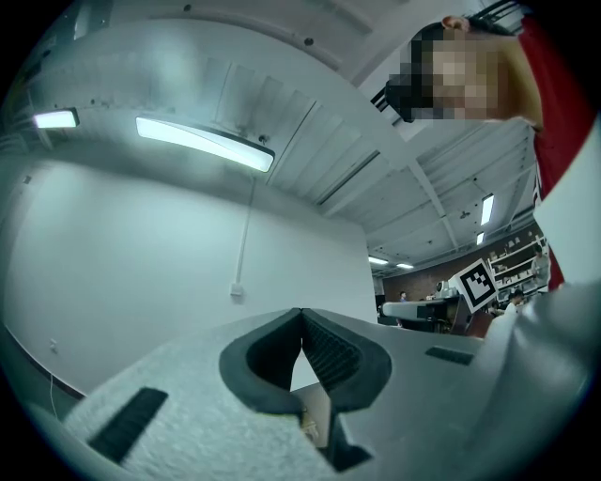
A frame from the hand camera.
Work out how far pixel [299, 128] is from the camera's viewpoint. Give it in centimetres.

around 108.7 centimetres

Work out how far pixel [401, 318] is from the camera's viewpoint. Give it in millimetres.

around 175 millimetres

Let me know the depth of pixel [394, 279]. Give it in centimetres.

around 520.7 centimetres

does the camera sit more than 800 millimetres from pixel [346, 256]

yes

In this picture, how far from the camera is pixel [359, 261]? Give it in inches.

around 82.5 inches

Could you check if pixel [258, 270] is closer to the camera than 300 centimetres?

yes

